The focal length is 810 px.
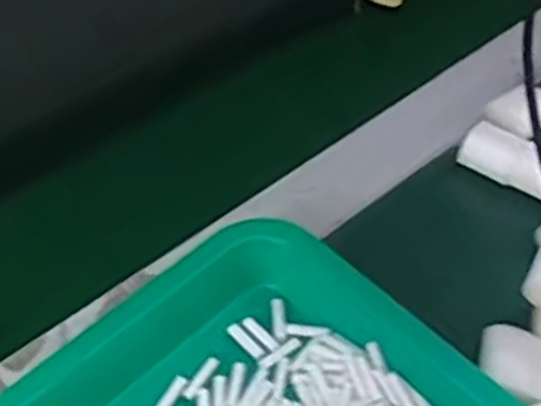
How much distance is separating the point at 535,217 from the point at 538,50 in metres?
0.157

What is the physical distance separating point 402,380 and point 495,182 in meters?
0.149

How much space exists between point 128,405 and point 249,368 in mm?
58

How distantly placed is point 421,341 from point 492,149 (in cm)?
14.3

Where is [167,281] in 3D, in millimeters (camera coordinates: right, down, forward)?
(-52, 41, 431)

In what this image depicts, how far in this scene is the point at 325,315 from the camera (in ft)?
1.353

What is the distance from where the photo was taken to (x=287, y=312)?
0.423 meters

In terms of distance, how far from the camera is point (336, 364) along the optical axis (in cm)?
39.6

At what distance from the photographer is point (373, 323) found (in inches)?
15.64

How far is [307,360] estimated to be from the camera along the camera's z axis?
1.322 ft

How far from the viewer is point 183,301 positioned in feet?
1.396

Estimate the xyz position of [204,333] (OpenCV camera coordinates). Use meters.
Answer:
(-0.032, 0.066, 0.418)

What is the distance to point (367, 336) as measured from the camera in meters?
0.399

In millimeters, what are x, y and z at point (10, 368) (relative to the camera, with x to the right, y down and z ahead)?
(-125, 82, 420)

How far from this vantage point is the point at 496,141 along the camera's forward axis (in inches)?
18.59

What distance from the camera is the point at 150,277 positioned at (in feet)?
1.481
